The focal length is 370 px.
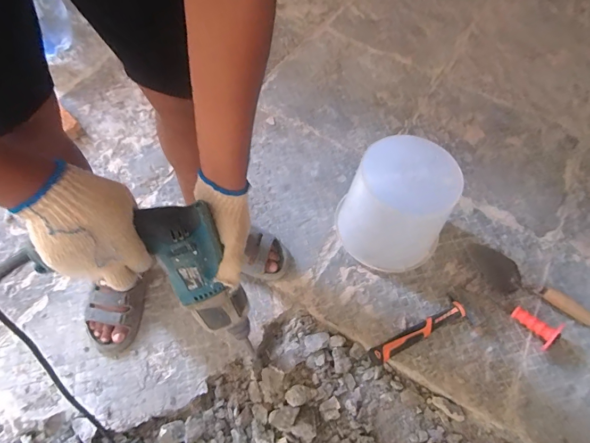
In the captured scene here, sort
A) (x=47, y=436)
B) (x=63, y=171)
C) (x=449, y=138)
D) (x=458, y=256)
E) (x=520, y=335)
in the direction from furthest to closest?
(x=449, y=138) → (x=458, y=256) → (x=520, y=335) → (x=47, y=436) → (x=63, y=171)

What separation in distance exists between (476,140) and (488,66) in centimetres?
44.9

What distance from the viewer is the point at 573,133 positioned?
47.92 inches

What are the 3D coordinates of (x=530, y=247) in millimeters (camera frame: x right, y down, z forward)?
(643, 71, 1007)

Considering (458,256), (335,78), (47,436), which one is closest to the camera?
(47,436)

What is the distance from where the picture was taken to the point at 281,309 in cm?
87.4

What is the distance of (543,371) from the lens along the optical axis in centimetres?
82.2

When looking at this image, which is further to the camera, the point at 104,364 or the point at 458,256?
the point at 458,256

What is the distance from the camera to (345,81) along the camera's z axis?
4.344ft

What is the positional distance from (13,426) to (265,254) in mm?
607

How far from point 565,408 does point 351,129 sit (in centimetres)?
88.6

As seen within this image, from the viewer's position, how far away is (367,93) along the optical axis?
1282 millimetres

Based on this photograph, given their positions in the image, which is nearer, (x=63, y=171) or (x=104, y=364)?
(x=63, y=171)

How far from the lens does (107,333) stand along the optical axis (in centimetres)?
79.7

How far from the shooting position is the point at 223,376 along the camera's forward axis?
79.7 cm

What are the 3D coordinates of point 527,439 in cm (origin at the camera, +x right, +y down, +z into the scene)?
(47.7, 44.6, 75.7)

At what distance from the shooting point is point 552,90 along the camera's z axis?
1.383 m

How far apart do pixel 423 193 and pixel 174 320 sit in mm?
617

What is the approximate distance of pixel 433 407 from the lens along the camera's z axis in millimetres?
802

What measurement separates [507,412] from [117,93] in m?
1.421

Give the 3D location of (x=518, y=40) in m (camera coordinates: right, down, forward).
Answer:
(0.967, -0.782, 1.594)

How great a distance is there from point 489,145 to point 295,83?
25.94 inches

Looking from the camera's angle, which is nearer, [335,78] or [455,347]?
[455,347]
